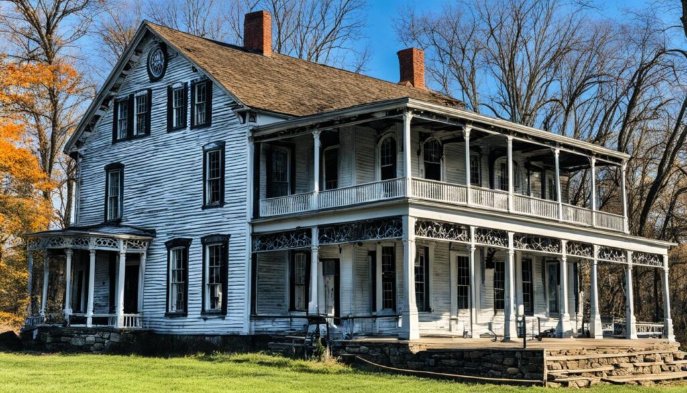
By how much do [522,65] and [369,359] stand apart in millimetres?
24577

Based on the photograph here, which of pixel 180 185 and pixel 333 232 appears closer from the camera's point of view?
pixel 333 232

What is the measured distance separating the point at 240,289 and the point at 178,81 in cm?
788

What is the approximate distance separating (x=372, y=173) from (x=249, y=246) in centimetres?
434

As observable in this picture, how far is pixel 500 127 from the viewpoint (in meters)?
26.3

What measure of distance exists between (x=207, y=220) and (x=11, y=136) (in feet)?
35.5

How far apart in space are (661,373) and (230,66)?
655 inches

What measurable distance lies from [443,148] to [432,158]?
1.78ft

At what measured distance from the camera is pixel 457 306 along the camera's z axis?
28609 millimetres

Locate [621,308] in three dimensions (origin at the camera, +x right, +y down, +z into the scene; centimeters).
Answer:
(1382, 557, 4484)

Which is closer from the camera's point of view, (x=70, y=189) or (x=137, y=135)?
(x=137, y=135)

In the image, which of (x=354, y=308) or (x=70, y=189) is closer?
(x=354, y=308)

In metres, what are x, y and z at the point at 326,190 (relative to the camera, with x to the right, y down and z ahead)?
(-0.48, -0.17, 25.52)

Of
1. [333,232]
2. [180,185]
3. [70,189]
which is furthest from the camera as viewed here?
[70,189]

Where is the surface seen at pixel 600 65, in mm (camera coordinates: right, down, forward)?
(11625, -5911, 40781)

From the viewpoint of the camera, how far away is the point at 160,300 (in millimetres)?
29625

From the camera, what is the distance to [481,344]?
22188 millimetres

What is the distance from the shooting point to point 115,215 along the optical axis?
32.1m

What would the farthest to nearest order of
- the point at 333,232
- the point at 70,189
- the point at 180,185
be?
the point at 70,189 → the point at 180,185 → the point at 333,232

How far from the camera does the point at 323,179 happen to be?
2795 cm

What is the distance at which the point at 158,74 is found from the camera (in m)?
31.3

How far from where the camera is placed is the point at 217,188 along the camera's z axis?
2870cm

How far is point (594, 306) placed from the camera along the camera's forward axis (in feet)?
93.2
